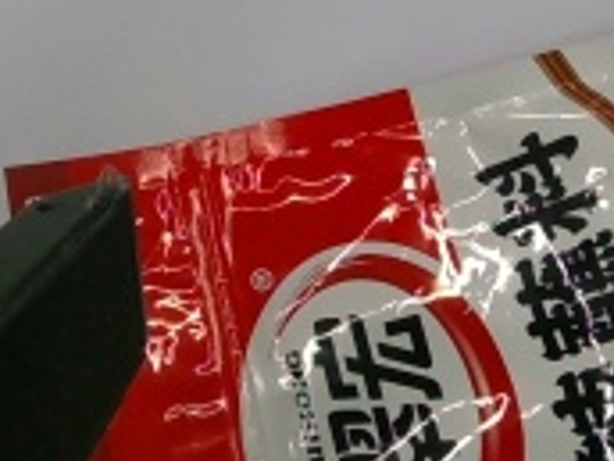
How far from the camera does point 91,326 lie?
0.283ft

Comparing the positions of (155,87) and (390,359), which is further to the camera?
(155,87)

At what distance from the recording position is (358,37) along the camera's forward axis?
0.217m

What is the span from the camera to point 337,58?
216 millimetres

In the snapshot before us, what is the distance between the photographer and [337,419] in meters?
0.182

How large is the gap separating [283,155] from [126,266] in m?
0.109

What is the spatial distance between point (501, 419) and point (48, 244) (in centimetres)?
12.6

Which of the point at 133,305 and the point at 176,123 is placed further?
the point at 176,123

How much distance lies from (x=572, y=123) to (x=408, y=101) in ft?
0.140

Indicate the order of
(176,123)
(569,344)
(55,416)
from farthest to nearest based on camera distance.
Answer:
(176,123)
(569,344)
(55,416)

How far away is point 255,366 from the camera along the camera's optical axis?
7.37 inches

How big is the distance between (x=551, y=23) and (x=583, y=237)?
0.219ft

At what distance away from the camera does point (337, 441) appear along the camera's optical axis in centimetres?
18.1

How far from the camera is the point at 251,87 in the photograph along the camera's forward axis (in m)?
0.217

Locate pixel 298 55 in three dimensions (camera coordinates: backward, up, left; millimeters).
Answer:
(-218, 50, 2)

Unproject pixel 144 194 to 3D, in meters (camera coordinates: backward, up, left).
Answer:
(-0.198, 0.009, 0.040)

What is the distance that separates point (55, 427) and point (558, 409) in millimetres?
128

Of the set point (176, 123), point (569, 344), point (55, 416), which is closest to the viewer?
point (55, 416)

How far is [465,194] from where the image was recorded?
19.3cm

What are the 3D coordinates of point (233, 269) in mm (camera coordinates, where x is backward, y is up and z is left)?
(-193, -9, 17)

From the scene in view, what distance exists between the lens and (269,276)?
192 millimetres

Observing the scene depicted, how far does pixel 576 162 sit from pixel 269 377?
0.090m

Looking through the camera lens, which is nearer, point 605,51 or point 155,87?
point 605,51
